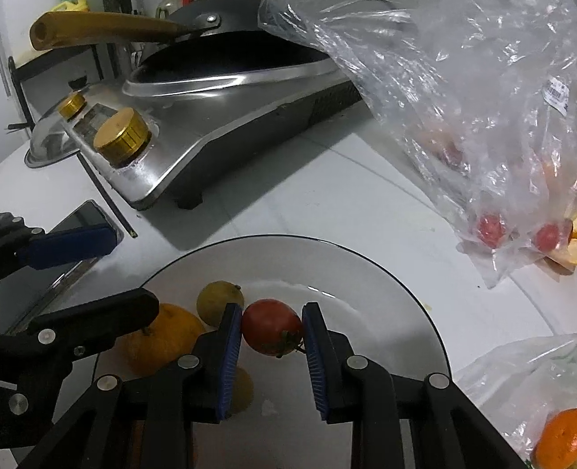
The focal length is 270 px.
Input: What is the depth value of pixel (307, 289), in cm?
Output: 15.7
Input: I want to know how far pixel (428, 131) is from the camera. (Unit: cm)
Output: 21.6
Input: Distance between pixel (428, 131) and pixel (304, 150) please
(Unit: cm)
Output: 13.2
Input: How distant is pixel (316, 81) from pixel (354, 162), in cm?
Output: 9.2
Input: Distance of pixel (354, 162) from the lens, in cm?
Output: 27.4
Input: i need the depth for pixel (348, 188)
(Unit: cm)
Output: 24.4
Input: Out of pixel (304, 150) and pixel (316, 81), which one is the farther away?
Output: pixel (304, 150)
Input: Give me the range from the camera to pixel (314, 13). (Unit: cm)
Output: 25.4
